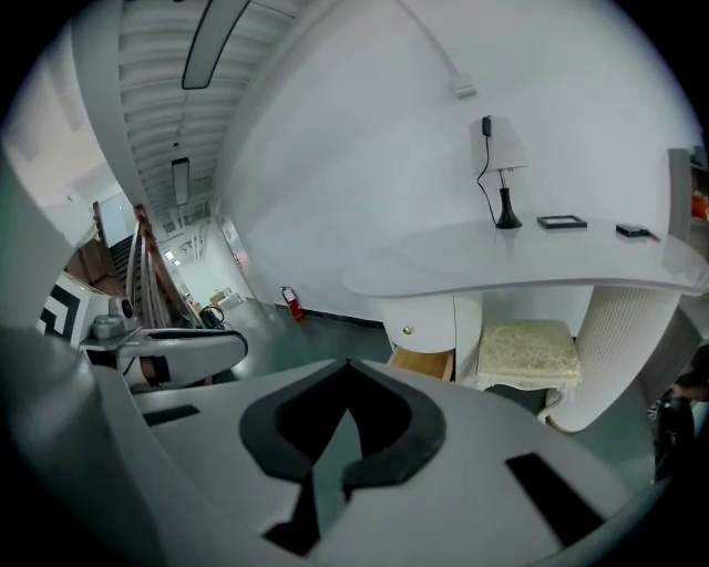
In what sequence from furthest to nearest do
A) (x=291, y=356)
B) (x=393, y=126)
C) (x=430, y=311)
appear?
(x=291, y=356) → (x=393, y=126) → (x=430, y=311)

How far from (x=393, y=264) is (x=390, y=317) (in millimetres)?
170

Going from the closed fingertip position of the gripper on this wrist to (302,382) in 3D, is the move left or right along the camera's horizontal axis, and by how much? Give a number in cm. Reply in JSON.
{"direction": "left", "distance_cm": 1.8}

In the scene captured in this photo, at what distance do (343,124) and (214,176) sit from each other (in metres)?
2.717

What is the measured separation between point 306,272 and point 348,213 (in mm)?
844

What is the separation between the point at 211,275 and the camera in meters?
4.507

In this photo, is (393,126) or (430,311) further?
(393,126)

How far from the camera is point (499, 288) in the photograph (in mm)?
251

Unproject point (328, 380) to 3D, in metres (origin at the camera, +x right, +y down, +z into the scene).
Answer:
(-0.013, 0.056, 0.084)

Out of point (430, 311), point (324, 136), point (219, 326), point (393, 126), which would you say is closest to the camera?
point (430, 311)

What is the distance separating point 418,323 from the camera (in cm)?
45.9

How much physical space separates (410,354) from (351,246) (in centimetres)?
78.5

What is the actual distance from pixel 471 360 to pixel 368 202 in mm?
934

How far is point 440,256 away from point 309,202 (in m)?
1.065

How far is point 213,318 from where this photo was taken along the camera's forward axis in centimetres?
276.5

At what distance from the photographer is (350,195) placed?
0.966 metres

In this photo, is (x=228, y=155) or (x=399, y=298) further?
(x=228, y=155)

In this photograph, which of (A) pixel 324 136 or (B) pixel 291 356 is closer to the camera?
(A) pixel 324 136

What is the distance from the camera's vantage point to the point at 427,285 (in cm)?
34.1

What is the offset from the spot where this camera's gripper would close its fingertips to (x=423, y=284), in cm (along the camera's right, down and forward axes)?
(16.3, -4.2, 24.4)

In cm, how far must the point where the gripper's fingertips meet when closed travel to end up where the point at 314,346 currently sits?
155.6

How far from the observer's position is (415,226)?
2.749ft

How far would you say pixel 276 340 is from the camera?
1.806 meters

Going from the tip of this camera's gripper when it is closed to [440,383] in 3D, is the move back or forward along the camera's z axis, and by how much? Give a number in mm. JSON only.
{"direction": "back", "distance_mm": 37}

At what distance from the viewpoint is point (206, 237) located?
4142mm

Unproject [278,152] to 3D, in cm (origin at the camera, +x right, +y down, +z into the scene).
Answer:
(-59.7, -102.5, 110.0)

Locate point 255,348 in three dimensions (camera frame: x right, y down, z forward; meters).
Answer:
(-1.191, 0.850, 1.804)
